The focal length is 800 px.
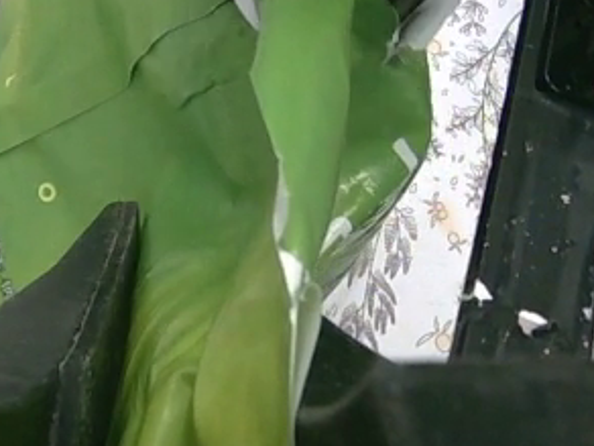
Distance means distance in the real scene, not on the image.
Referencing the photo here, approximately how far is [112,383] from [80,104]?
7.0 centimetres

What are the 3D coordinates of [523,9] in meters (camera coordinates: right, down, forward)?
(0.131, -0.125, 0.477)

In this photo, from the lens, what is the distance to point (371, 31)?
13.0cm

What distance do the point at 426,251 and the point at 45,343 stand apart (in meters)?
0.34

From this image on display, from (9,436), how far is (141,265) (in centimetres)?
7.4

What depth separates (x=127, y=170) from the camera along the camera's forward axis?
0.14 m

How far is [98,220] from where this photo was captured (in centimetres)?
12.7

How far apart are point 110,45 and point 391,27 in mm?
51

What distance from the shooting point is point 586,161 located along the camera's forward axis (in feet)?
1.49

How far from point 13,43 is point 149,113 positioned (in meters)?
0.04

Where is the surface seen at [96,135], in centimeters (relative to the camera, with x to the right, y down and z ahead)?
(-3.8, -1.6, 14.7)

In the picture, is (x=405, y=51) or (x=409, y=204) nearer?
(x=405, y=51)

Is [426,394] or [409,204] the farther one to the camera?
[409,204]

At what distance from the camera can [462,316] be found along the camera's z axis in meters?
0.40

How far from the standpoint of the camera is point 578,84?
18.15 inches

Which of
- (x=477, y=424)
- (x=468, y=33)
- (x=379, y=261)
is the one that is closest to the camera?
(x=477, y=424)

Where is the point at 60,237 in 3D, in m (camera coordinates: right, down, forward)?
(-0.047, 0.003, 0.154)

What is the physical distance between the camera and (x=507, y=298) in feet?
1.36

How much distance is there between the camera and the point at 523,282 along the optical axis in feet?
1.38

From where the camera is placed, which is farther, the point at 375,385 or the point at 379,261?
the point at 379,261

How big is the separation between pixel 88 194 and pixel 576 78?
37.5 cm

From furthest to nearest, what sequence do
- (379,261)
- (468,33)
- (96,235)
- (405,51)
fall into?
(468,33)
(379,261)
(405,51)
(96,235)

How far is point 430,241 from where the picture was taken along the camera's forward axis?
407 millimetres
